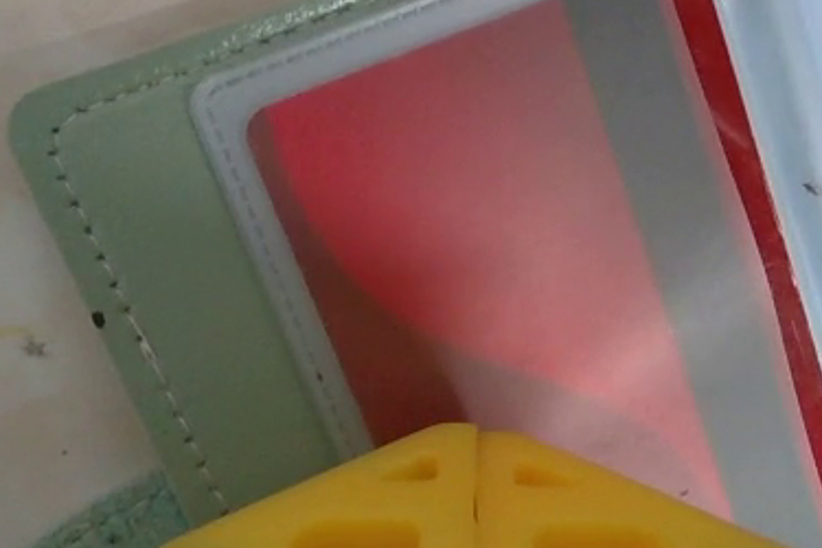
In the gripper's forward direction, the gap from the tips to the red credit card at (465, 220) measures 1.4 centimetres.
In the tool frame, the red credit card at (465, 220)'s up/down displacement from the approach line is 2.4 centimetres up.
